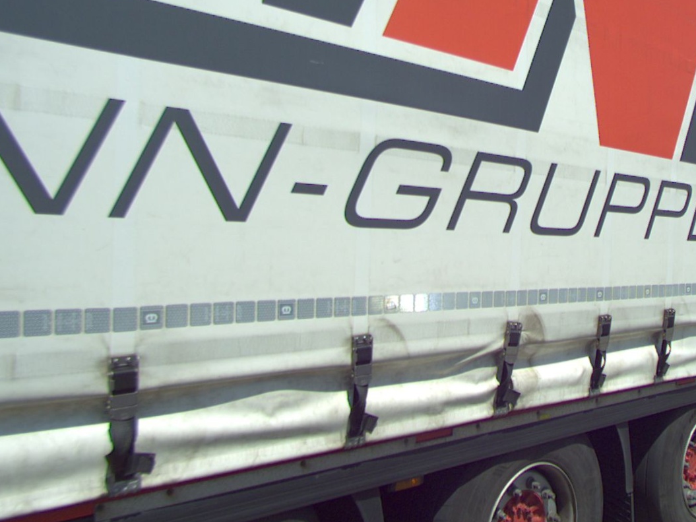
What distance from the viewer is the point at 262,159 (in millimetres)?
1569

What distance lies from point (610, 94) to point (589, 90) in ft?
0.89

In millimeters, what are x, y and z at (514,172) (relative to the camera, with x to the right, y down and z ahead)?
(494, -252, 1886)

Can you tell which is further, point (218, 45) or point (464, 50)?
point (464, 50)

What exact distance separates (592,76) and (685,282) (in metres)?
1.08

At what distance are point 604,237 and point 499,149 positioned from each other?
0.76 meters

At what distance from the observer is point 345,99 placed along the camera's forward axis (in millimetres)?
1636

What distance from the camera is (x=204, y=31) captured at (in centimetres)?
153

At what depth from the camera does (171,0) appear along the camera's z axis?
1.51 m

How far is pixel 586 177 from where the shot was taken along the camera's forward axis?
2.33m

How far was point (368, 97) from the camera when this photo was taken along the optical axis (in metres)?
1.72

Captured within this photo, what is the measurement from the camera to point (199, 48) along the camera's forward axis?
1521 millimetres

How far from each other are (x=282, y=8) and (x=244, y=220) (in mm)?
483

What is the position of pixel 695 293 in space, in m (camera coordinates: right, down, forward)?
(1.54, 0.14, 2.72)

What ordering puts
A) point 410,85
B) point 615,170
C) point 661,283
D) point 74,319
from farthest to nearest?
point 661,283
point 615,170
point 410,85
point 74,319

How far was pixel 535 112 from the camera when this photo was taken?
1898 mm

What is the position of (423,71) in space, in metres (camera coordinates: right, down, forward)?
(0.20, -0.48, 1.71)

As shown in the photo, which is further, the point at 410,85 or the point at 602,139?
the point at 602,139

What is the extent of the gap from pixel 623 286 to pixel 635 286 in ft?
0.16

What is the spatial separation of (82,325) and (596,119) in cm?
158

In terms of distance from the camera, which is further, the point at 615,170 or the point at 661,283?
the point at 661,283

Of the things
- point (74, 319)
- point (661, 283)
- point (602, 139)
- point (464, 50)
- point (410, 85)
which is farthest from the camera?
point (661, 283)

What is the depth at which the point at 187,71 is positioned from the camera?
1.53 meters
